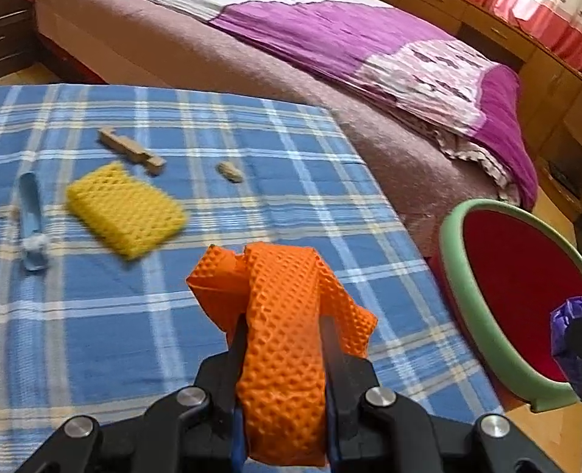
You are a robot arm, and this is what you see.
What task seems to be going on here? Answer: The gripper seems to be picking up small items from the table, perhaps to tidy them into the container.
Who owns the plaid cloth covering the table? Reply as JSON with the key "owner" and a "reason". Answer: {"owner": null, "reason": "The photo can't show who owns it."}
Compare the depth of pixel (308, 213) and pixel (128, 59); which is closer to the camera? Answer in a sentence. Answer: Weighing pixel (308, 213) against pixel (128, 59) for camera distance, the nearer is pixel (308, 213).
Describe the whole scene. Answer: A dark gripper holds a crumpled orange cloth over a table with a blue plaid tablecloth. A yellow sponge-like piece and a few small objects lie on the table, and a green-rimmed container with a red inside is on the right. Behind the table is a pinkish-brown seat with a purple and white cloth over it.
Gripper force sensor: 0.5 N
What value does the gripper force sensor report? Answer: 0.5 N
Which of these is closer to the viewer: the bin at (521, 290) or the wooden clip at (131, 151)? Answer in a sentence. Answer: Comparing the bin at (521, 290) and the wooden clip at (131, 151), the smaller distance from the camera belongs to the wooden clip.
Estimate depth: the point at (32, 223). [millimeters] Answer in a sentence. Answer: From where the picture was taken, the point at (32, 223) is about 220mm away.
